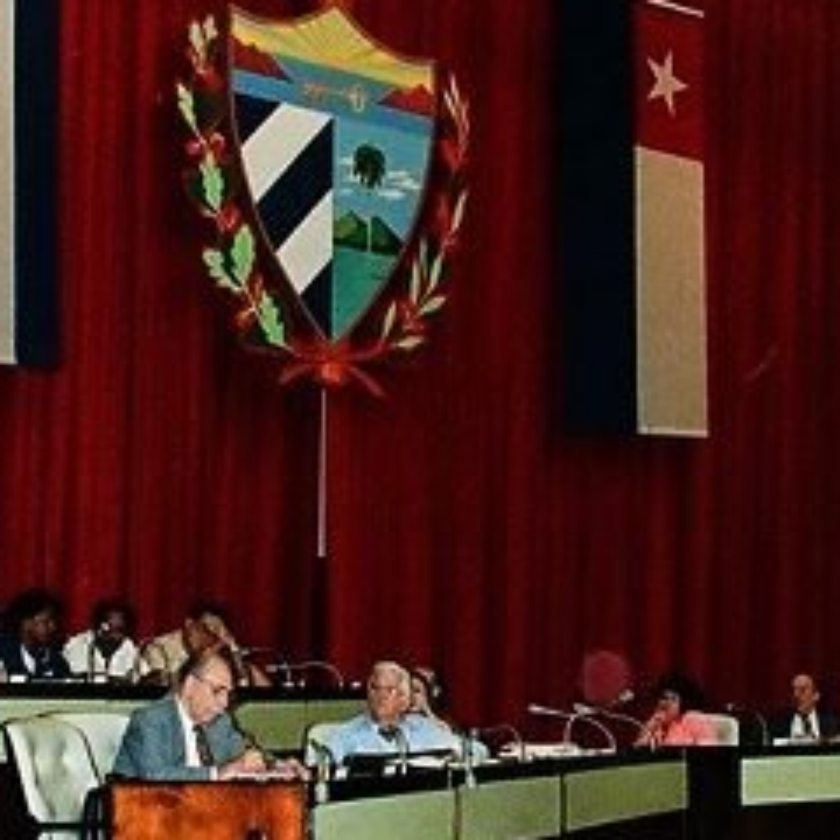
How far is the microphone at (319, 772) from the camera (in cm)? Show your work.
Edge pixels: (309, 734), (326, 802)
True size across the view ≈ 17.6 cm
Size in pixels = sqrt((326 - 309)^2 + (802 - 734)^2) = 70 px
Focal length ≈ 2860 px
Distance = focal length * true size / size in pixels = 2860 * 17.6 / 70 = 719.1 cm
